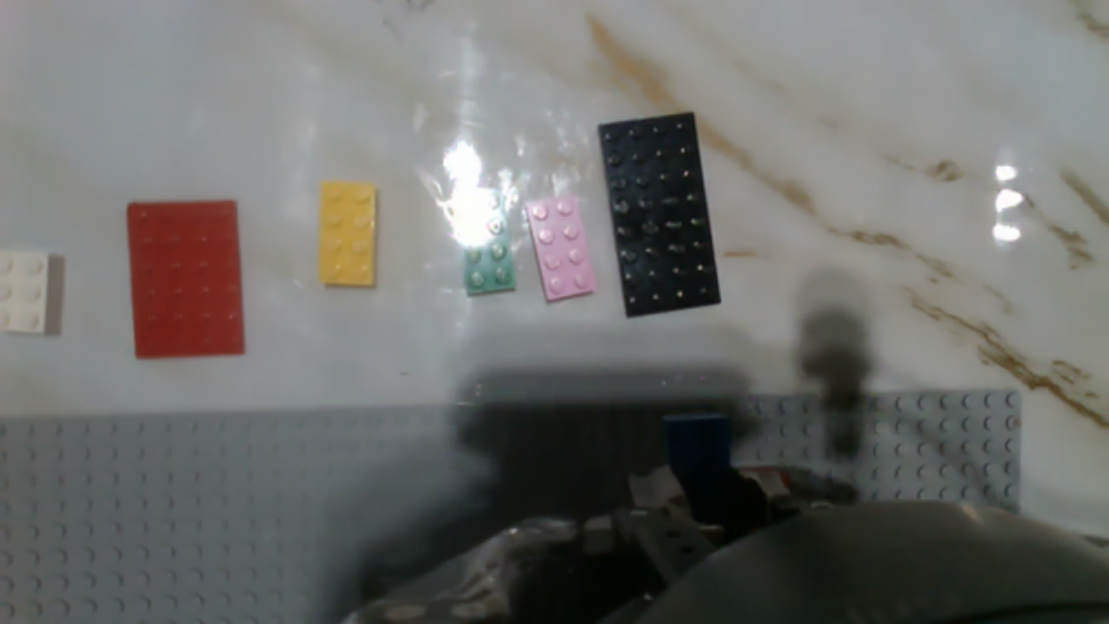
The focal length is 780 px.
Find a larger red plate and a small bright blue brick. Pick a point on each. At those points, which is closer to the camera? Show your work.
Larger red plate: pixel (186, 278), depth ≈ 24.3 cm
Small bright blue brick: pixel (695, 446), depth ≈ 19.6 cm
Depths: 19.6 < 24.3
Answer: small bright blue brick
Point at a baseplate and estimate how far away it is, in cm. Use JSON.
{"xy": [172, 503], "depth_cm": 24.4}
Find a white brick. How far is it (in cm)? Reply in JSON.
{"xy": [26, 292], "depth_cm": 23.4}
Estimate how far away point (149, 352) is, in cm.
24.1
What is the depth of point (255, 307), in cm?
24.7
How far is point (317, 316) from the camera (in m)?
0.249
